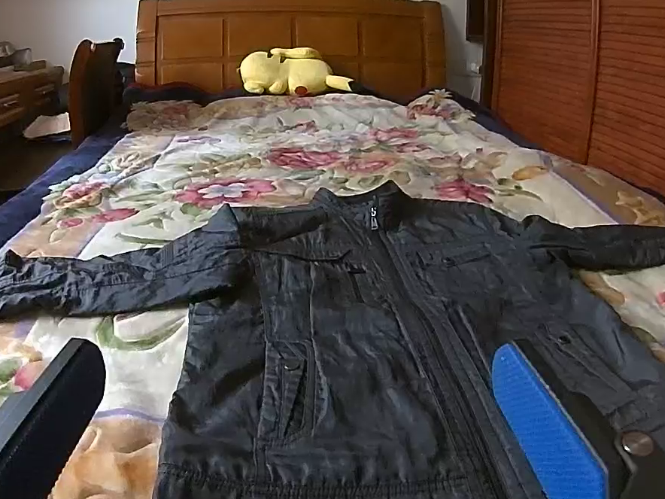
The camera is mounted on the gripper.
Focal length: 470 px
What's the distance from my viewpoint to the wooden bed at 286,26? 198.1cm.
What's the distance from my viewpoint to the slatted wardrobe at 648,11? 84.2cm.
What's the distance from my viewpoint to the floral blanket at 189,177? 106.4cm.
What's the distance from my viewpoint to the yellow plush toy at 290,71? 185.1cm.
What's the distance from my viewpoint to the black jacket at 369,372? 41.0cm.
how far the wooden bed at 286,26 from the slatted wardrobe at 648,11 151.5cm.
